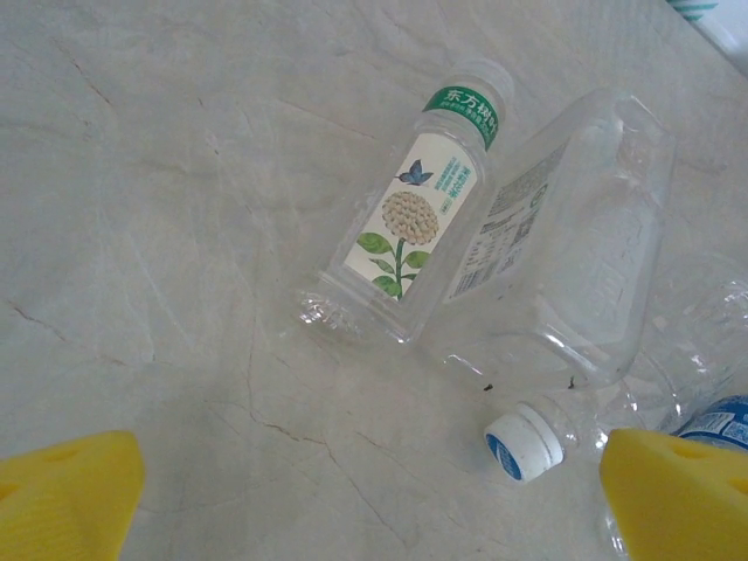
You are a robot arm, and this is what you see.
What's the left-right separation from the fingertips to the white butterfly label near (429, 187)?
1. right by 25mm
2. left by 25mm
1

What's the left-right separation from the fingertips to the flower-labelled bottle near (386, 279)?
Right by 6mm.

What is the projected distance from the fingertips to the flower-labelled bottle near (386, 279) along the approach direction?
1. 86mm
2. 241mm
3. 144mm
1

Tell me whether the white butterfly label near (429, 187) is above or below the gripper axis in the wrist view, and how far.
1. up by 25mm
2. down by 25mm
1

If the hand keeps moving straight where it points, how far until the fingertips are level with the white butterfly label near (429, 187)?
1. 78mm
2. 117mm
2

